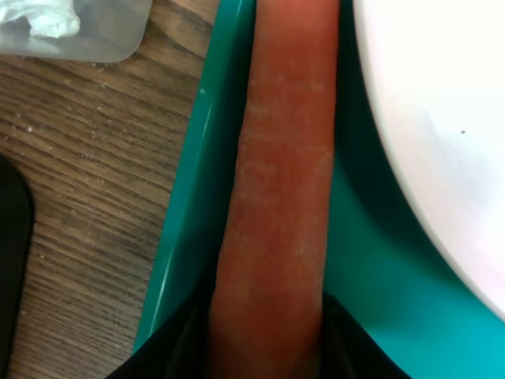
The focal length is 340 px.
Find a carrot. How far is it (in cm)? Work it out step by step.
Location: (267, 295)
Opposite edges: (235, 186), (329, 193)
Apparent size = √((329 - 235)² + (193 - 186)²) = 94 px
Physical size ≈ 2.2 cm
Distance from the camera = focal length · physical size / apparent size = 340 · 2.2 / 94 = 8.0 cm
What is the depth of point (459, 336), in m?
0.095
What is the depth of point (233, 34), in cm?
8.7
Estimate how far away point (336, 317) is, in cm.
7.8
